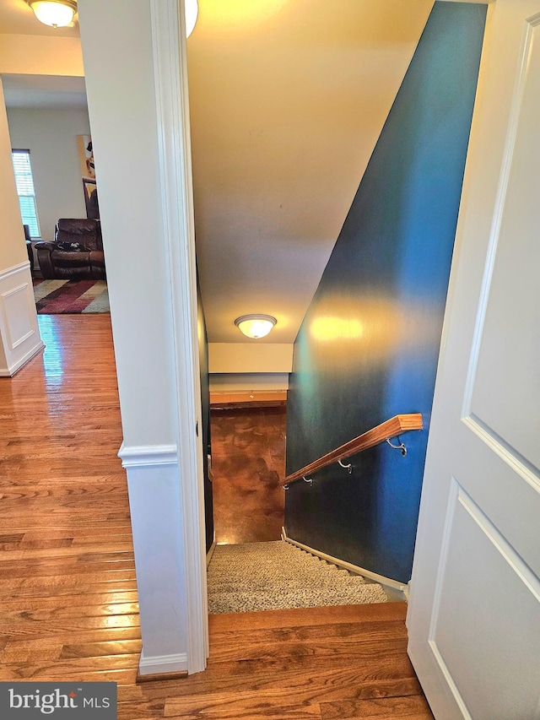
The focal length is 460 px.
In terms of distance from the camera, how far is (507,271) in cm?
99

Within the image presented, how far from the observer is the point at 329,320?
3.11 meters

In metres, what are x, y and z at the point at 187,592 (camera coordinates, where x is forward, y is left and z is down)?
(1.44, 0.26, 0.73)

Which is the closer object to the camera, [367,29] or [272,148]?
[367,29]

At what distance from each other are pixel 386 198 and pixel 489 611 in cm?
159

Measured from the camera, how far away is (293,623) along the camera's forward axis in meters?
1.72

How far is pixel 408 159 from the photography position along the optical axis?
5.73 ft

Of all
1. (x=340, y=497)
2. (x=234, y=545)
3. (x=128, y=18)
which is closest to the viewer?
(x=128, y=18)

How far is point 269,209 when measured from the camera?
252cm

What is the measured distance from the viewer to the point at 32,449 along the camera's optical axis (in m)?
2.78

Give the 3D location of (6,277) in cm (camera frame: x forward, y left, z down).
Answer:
(368, 211, -66)

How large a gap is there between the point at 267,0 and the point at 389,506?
198 cm

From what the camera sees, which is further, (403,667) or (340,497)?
(340,497)

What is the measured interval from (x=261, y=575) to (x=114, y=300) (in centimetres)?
181

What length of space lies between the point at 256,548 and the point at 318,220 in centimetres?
259

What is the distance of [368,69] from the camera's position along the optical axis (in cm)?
177

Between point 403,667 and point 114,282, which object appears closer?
point 114,282

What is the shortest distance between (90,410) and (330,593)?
2.10m

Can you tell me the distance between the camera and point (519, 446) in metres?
0.96

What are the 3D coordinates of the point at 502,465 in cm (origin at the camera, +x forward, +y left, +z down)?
(102, -52, 23)

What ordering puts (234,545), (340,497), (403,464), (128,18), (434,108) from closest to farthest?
(128,18)
(434,108)
(403,464)
(340,497)
(234,545)

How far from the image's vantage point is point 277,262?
10.0ft

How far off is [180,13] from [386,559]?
2.08 metres
